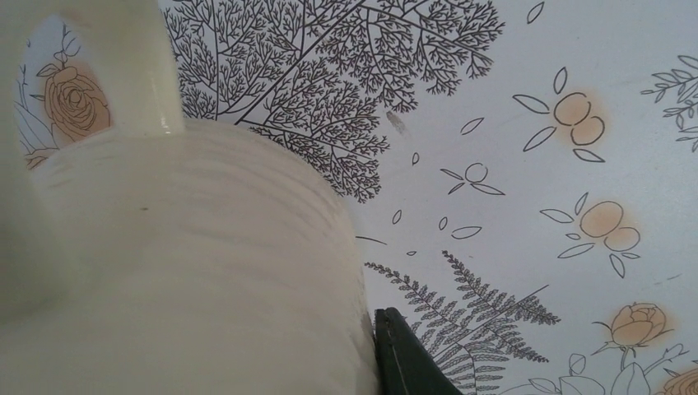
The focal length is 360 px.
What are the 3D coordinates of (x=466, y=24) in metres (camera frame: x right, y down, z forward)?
(0.032, -0.047, 0.097)

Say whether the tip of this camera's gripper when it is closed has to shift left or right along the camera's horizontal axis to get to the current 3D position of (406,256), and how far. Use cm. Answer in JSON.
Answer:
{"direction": "right", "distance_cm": 1.8}

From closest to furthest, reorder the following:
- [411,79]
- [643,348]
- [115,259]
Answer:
[115,259] → [411,79] → [643,348]

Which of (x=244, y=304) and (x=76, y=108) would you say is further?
(x=76, y=108)

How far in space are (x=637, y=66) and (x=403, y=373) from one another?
99 mm

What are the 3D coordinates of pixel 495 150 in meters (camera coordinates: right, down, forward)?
(0.044, -0.014, 0.108)

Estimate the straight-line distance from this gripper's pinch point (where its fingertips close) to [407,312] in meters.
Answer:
0.05

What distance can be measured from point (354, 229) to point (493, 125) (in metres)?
0.06

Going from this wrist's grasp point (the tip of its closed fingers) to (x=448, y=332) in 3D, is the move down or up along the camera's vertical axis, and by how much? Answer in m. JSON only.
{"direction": "down", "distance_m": 0.018}

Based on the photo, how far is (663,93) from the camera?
95 mm

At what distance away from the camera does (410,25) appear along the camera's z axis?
9.9 centimetres

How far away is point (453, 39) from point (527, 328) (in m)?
0.10

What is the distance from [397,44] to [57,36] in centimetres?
11.4

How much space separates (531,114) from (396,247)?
0.198ft

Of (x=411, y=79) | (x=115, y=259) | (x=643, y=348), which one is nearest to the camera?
(x=115, y=259)

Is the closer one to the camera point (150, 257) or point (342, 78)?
point (150, 257)

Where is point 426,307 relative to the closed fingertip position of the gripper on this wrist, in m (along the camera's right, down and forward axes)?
(0.027, 0.007, 0.039)

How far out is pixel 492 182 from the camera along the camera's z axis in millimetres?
112

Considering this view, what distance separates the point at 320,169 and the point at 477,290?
0.233 feet

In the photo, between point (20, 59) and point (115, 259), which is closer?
point (115, 259)

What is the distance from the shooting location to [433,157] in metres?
0.11

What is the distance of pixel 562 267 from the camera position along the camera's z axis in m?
0.12

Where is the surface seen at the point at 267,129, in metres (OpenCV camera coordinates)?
(-0.027, -0.022, 0.118)

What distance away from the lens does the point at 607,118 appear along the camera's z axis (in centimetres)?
10.0

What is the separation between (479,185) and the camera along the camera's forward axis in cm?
11.3

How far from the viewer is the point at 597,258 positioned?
116 mm

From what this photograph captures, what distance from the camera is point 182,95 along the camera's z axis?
119 mm
